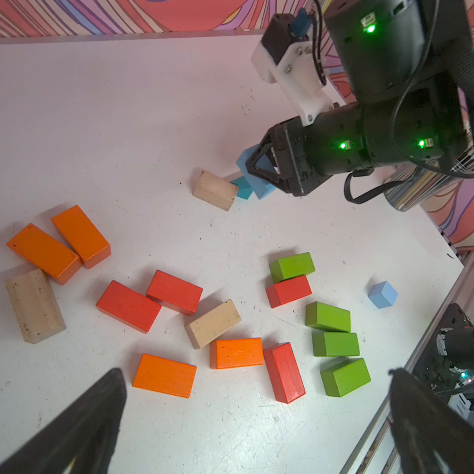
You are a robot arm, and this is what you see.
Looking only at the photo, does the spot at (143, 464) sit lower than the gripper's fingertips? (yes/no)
Yes.
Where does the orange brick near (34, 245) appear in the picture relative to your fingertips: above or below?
In the picture, the orange brick near (34, 245) is above the fingertips.
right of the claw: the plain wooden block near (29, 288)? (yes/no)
no
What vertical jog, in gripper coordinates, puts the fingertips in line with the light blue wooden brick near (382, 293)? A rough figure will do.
It's 20 cm down in the gripper's frame.
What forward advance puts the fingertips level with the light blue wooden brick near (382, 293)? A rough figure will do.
Approx. 29 cm.
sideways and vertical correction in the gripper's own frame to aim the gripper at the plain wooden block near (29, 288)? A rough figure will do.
You'd move 22 cm left and 7 cm down.
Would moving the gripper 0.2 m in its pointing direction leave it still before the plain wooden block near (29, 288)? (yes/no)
no
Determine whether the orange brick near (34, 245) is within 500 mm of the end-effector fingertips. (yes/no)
yes
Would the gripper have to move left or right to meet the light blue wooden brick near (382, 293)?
That's right.
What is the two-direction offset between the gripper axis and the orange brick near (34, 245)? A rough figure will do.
Go 22 cm left and 5 cm down.
